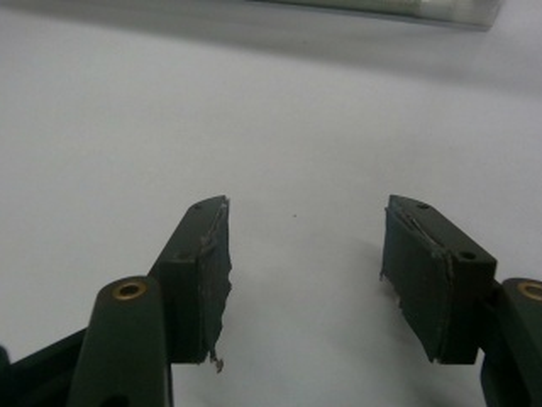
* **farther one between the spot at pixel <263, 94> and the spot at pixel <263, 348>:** The spot at pixel <263, 94>
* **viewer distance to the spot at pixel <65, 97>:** 210 millimetres
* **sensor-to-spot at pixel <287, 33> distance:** 198 millimetres
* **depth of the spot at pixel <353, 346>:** 105 millimetres
